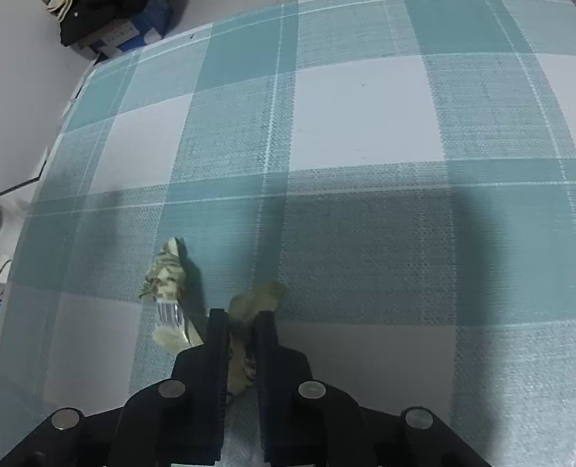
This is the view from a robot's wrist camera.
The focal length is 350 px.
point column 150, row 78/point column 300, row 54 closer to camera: point column 300, row 54
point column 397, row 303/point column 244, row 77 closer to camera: point column 397, row 303
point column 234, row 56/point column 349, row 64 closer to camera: point column 349, row 64
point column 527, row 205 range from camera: 4.6 inches
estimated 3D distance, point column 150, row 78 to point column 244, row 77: 3.5 inches
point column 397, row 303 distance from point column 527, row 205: 2.7 inches
